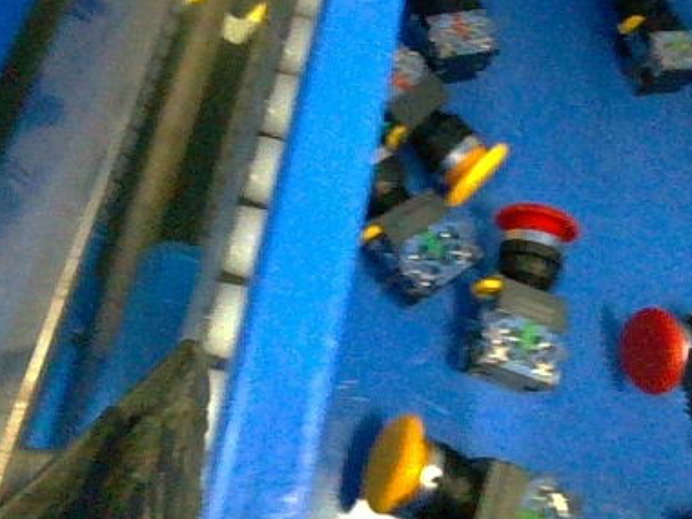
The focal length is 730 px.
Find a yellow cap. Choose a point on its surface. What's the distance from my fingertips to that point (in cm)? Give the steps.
Where the fingertips would meet: at (435, 351), depth: about 10.2 cm
Yellow cap: at (392, 479), depth: about 25.8 cm
Ahead = object depth - fingertip depth = 25.8 - 10.2 = 15.6 cm
Right of the fingertips: about -0.2 cm
Down from the fingertips: about 7.9 cm
Straight-line distance = sqrt(ahead^2 + right^2 + down^2) = sqrt(15.6^2 + (-0.2)^2 + 7.9^2) = 17.5 cm
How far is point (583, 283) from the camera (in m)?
0.350
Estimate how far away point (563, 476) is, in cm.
30.5
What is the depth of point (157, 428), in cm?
8.1
